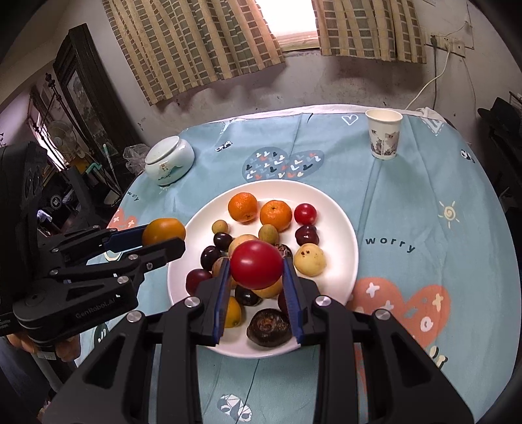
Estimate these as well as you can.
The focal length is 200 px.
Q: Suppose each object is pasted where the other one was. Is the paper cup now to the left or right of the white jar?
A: left
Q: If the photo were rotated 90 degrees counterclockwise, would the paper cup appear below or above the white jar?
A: above
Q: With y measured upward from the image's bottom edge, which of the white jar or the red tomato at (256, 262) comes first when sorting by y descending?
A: the white jar
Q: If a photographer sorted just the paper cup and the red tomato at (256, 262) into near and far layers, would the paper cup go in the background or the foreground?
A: the background
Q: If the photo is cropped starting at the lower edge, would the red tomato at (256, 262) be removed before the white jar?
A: yes
